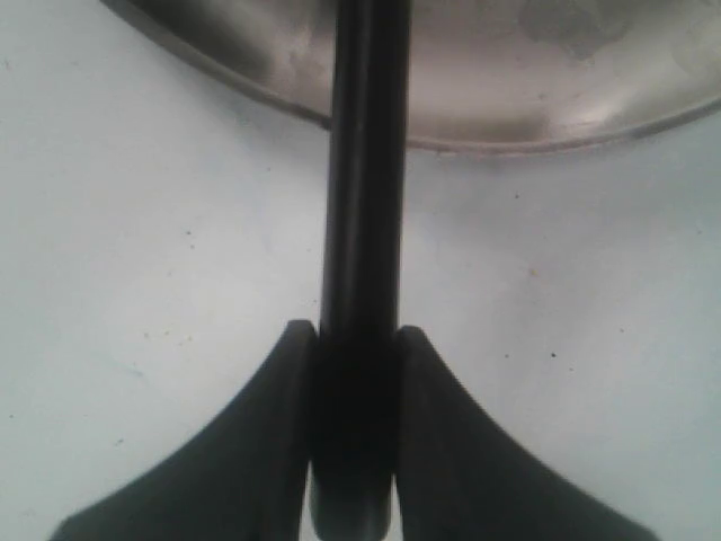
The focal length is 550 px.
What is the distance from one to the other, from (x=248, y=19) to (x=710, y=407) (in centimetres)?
18.2

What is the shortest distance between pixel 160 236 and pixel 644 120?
13.2 cm

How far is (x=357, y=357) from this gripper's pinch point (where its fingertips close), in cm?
1.8

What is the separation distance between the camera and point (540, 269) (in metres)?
0.161

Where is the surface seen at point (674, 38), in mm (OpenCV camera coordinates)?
(80, -52, 142)

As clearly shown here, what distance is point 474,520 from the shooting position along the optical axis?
64 millimetres

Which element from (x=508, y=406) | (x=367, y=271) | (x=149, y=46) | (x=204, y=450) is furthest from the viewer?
(x=508, y=406)

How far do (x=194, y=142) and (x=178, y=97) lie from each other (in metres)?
0.011

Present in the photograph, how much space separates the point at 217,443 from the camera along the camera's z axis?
78 millimetres

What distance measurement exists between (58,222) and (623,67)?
14.9 cm

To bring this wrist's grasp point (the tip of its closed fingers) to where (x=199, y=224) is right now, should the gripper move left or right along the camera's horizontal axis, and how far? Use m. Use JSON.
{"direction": "left", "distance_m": 0.041}

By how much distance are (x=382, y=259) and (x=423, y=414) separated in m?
0.030

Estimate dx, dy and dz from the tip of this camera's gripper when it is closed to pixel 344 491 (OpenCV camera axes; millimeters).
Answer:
(-2, 15, -14)

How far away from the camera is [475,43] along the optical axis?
5.36 inches

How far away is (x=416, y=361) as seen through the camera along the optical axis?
11.0cm

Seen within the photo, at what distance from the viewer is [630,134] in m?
0.152

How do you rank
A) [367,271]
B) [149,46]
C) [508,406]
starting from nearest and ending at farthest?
[367,271] → [149,46] → [508,406]

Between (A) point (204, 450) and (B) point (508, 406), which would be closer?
(A) point (204, 450)

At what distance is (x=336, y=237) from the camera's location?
0.354 ft

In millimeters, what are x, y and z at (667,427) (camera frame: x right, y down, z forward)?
(101, 59, 183)

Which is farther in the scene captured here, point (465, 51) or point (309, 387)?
point (465, 51)

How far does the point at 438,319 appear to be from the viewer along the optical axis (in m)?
0.162

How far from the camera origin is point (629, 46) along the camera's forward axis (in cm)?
14.1

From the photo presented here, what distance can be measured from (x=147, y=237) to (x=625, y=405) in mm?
153

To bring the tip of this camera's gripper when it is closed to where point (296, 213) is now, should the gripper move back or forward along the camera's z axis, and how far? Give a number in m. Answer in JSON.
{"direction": "forward", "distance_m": 0.027}

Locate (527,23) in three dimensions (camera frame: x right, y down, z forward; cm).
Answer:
(4.1, -5.4, 13.6)

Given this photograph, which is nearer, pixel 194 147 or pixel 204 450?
pixel 204 450
